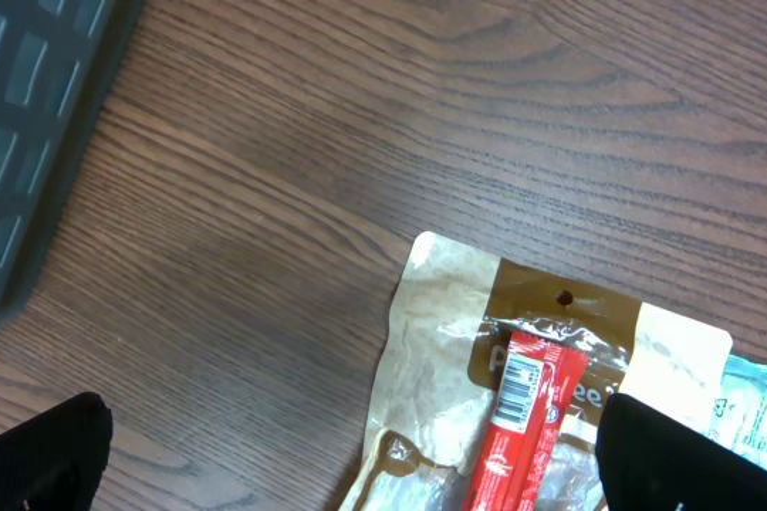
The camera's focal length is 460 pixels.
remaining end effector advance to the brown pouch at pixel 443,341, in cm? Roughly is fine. I'd say 12 cm.
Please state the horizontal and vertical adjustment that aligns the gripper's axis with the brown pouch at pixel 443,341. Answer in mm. It's 50 mm right and 70 mm down in the gripper's frame.
